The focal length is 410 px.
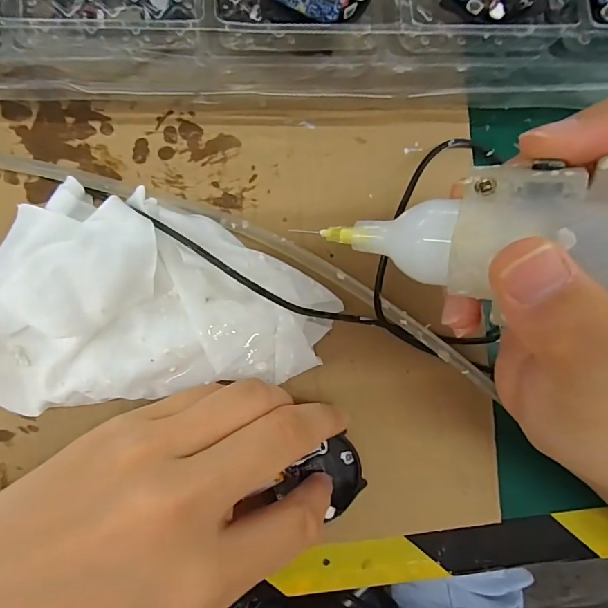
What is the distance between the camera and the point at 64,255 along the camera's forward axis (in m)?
0.14

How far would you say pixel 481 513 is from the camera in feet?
0.67

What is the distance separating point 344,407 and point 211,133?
140 millimetres

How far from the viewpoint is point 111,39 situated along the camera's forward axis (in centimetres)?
14.2

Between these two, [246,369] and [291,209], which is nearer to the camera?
[246,369]

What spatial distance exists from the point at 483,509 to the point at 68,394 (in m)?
0.19

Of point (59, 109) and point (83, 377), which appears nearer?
point (83, 377)

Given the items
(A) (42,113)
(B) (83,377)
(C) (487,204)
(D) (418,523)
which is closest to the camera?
(C) (487,204)

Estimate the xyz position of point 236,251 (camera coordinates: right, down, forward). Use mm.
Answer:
(-29, -21, 165)

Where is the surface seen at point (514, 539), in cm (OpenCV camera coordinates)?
(9.9, 11.4, 21.1)

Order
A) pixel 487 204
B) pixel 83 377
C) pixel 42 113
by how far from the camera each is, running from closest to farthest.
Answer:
pixel 487 204, pixel 83 377, pixel 42 113

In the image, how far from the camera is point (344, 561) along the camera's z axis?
0.19 m

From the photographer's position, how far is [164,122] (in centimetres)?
17.9

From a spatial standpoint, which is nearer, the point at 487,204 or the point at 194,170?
the point at 487,204

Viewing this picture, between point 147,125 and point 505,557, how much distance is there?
0.26m

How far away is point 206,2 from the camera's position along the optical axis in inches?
5.90

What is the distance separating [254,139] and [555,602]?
1.33 meters

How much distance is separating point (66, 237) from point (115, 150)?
0.06 m

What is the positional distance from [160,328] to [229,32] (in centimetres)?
11.6

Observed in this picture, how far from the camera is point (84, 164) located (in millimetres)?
168

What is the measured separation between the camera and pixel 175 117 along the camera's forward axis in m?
0.18

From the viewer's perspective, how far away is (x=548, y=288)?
9.9 cm

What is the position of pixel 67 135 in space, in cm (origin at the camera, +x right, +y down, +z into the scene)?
(-10.5, -7.4, 16.8)
